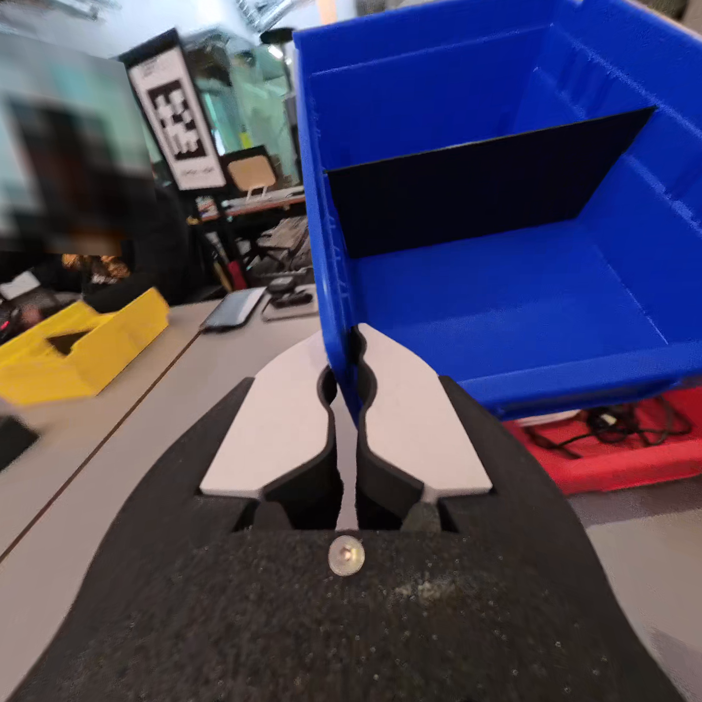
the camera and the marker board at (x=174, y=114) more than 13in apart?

Yes.

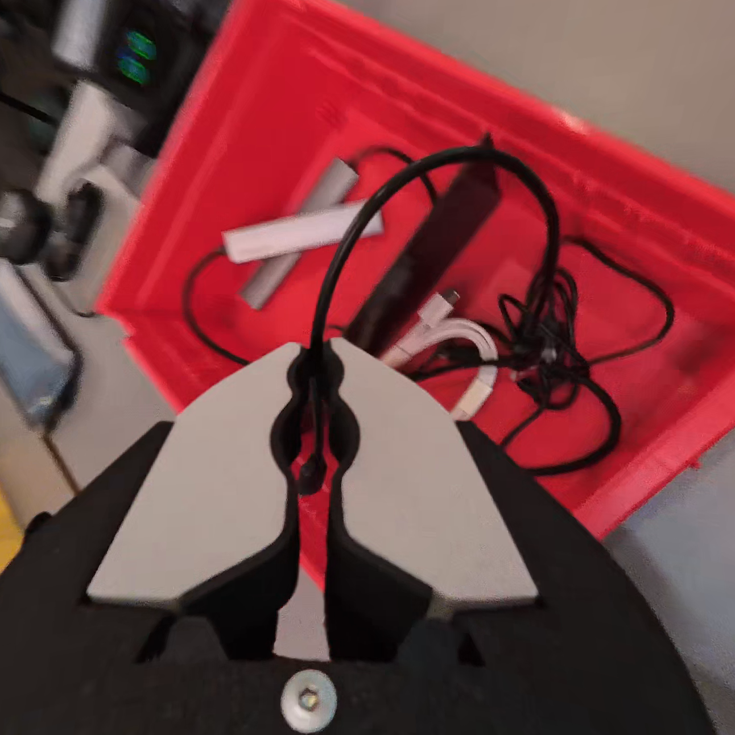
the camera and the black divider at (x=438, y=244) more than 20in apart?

No.

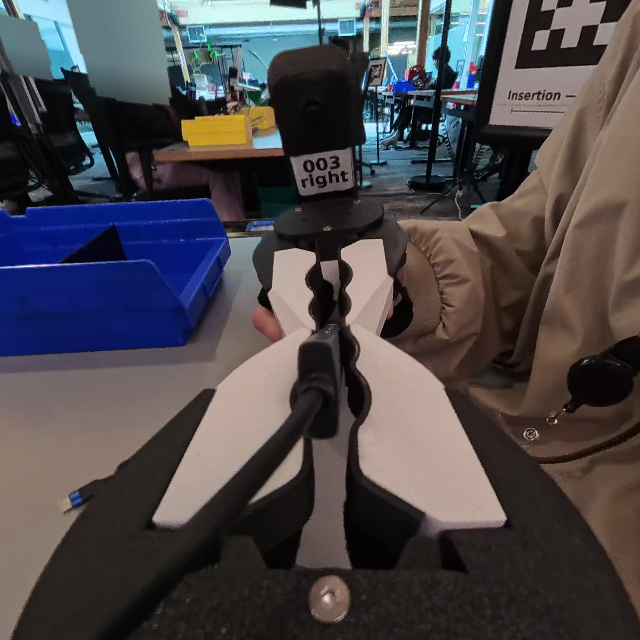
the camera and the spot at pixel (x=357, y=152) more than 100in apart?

Yes.

